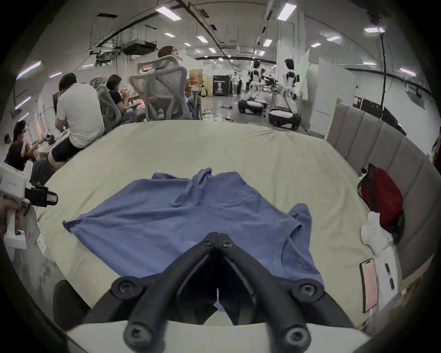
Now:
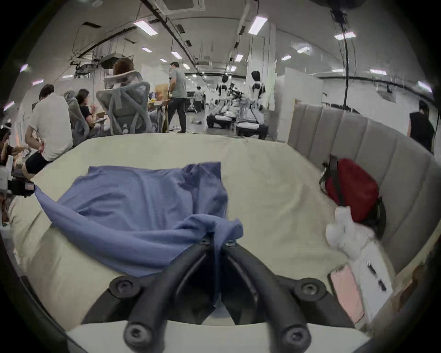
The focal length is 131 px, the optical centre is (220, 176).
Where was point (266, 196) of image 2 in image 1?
[319, 195]
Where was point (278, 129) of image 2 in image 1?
[311, 120]
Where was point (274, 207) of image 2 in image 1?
[326, 206]
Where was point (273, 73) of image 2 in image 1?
[306, 62]
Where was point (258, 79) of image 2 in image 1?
[292, 68]
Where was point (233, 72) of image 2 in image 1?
[262, 56]
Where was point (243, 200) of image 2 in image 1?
[303, 198]
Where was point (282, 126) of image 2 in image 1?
[315, 117]
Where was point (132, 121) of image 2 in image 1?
[168, 107]
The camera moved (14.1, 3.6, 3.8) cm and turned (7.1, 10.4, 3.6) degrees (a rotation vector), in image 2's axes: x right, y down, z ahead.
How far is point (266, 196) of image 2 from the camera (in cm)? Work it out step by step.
Match in image 1: (319, 195)
Lens distortion: too large to triangulate
Depth ~ 37.8 cm
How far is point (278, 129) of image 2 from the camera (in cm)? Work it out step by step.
Match in image 1: (311, 120)
Lens distortion: too large to triangulate
Depth ~ 262.9 cm
